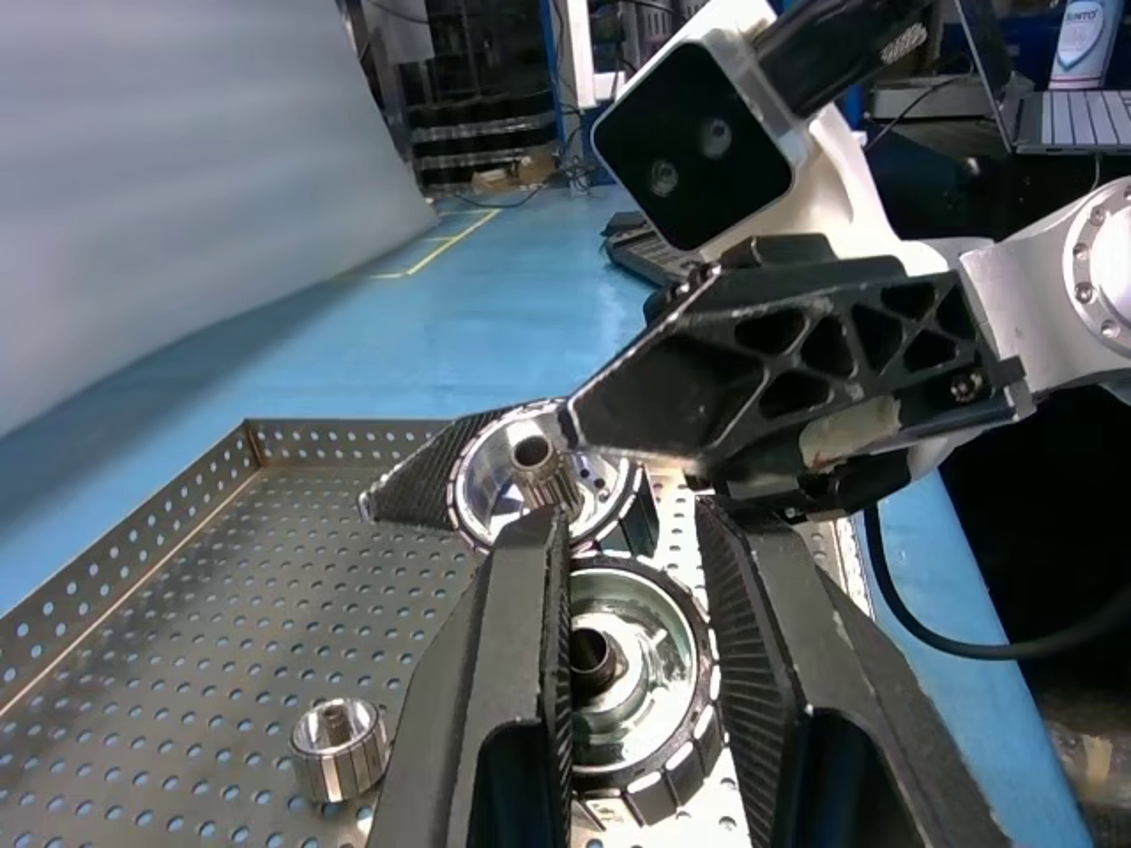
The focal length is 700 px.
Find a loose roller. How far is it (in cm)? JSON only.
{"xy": [338, 744], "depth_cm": 24.6}
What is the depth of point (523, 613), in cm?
7.3
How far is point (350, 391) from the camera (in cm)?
58.8
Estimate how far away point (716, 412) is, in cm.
10.2
